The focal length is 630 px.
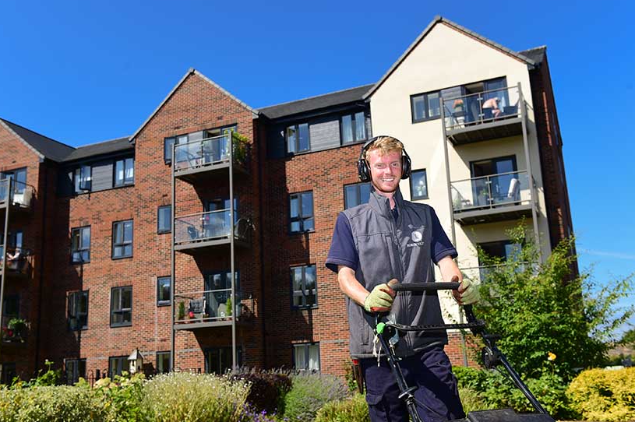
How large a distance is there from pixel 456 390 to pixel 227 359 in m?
19.4

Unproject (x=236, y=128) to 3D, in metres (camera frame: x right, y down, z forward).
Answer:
(-3.06, -3.11, 23.81)

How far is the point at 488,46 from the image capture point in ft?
69.2

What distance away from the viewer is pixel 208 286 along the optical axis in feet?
75.6

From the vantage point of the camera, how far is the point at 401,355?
3.65m

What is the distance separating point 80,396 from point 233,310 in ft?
34.9

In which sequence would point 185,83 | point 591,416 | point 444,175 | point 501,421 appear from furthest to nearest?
1. point 185,83
2. point 444,175
3. point 591,416
4. point 501,421

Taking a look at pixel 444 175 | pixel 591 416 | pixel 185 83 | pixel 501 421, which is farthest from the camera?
pixel 185 83

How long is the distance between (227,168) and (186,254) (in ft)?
12.3

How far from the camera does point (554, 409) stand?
1282cm

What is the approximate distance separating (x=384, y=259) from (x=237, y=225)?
60.8ft

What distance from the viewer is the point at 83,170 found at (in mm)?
27255

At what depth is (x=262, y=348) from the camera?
2196 centimetres

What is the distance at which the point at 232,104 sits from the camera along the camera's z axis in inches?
949

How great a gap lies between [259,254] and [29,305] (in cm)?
1012

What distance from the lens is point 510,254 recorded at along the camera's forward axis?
1778 centimetres

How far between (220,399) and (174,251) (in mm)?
10783

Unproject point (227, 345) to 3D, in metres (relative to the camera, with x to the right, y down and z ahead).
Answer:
(-3.14, 4.70, 22.08)

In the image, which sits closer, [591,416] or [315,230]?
[591,416]

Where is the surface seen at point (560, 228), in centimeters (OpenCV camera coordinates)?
(752, 54, 1950)

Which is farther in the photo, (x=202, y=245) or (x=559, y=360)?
(x=202, y=245)

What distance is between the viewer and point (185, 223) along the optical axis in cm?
2265
